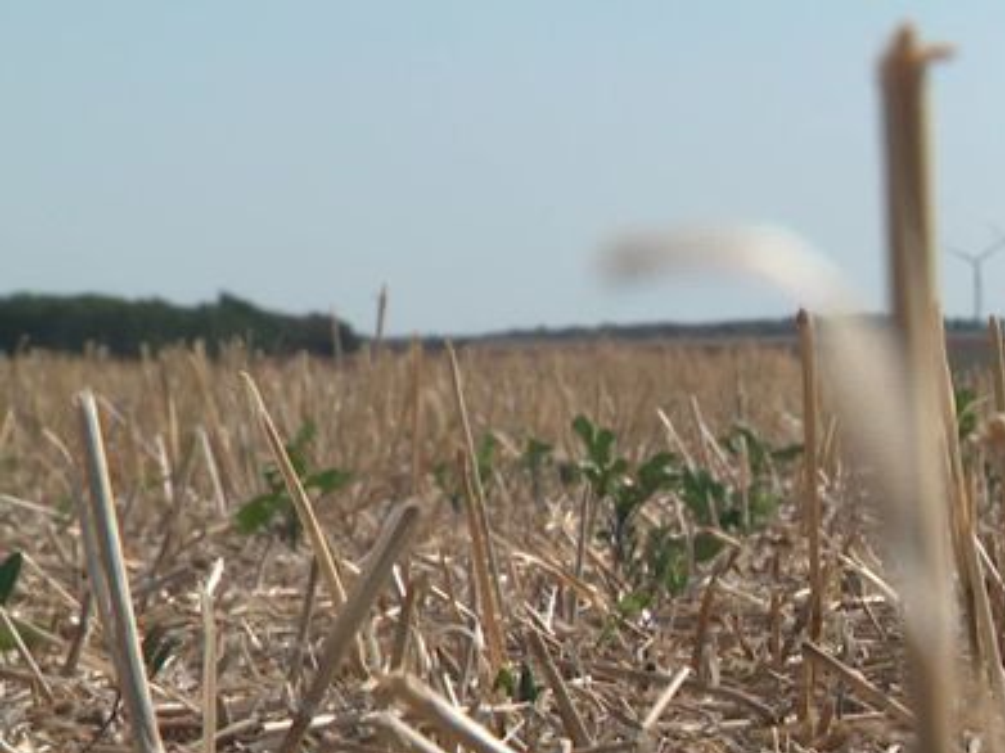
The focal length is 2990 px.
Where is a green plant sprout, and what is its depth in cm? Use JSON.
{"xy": [278, 497], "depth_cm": 149.6}
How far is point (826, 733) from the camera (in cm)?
112.7
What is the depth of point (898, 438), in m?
0.546
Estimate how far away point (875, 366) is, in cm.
54.0
